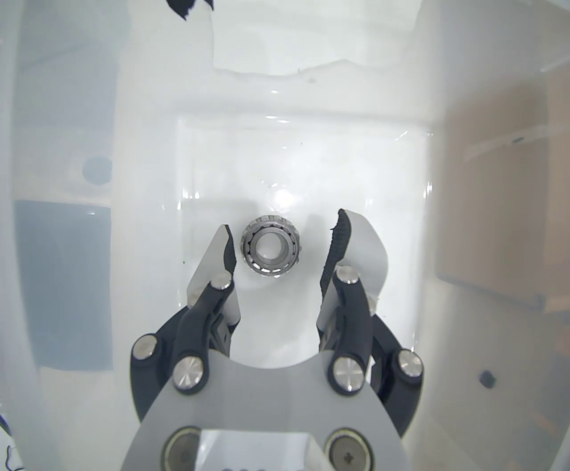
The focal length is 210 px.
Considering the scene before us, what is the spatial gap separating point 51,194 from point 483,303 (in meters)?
0.265

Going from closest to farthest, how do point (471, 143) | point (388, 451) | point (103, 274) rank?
1. point (388, 451)
2. point (471, 143)
3. point (103, 274)

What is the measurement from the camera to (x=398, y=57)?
0.449 ft

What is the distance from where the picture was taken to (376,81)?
13.7 centimetres

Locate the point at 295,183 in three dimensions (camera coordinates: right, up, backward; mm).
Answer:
(11, 28, -138)

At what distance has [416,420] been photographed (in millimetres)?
150

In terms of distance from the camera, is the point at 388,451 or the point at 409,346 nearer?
the point at 388,451

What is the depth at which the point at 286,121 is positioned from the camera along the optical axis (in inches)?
5.31

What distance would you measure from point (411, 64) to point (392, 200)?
95mm

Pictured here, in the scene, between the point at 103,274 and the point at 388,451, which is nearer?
the point at 388,451

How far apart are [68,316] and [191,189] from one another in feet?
0.398

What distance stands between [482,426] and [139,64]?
0.957 feet

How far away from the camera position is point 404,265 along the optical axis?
14.7 centimetres

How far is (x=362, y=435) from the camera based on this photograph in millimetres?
45

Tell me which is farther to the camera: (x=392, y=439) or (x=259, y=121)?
(x=259, y=121)

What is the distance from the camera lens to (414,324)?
0.151 m

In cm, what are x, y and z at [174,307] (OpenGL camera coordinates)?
(-6.8, -5.3, -13.9)

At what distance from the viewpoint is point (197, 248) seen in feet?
0.450

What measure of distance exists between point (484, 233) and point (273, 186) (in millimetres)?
123

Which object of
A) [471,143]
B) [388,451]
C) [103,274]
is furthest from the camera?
[103,274]

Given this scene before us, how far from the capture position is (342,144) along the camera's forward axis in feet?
0.454

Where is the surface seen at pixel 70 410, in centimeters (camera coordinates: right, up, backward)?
(-15.7, -13.9, -14.2)

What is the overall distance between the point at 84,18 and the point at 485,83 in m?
0.247
